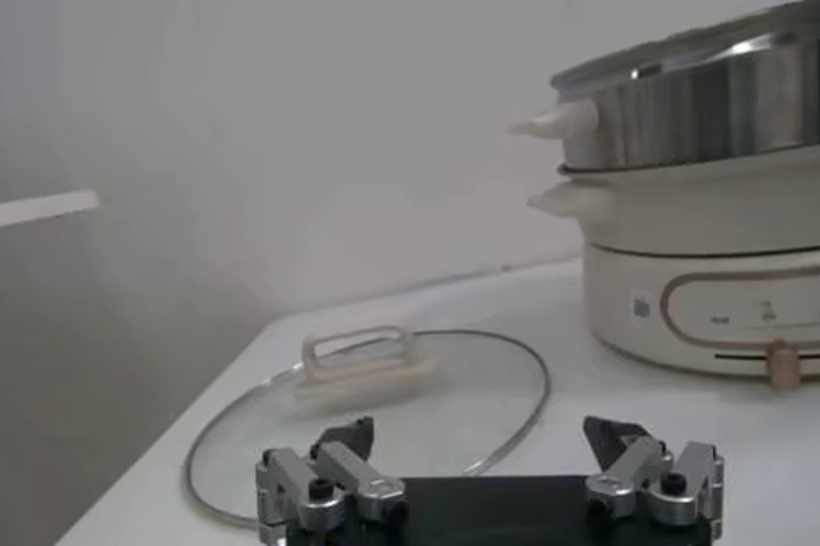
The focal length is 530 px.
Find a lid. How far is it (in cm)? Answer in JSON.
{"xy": [456, 406], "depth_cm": 40.6}
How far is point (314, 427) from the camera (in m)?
0.421
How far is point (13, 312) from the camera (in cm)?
78.9
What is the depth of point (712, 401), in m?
0.344
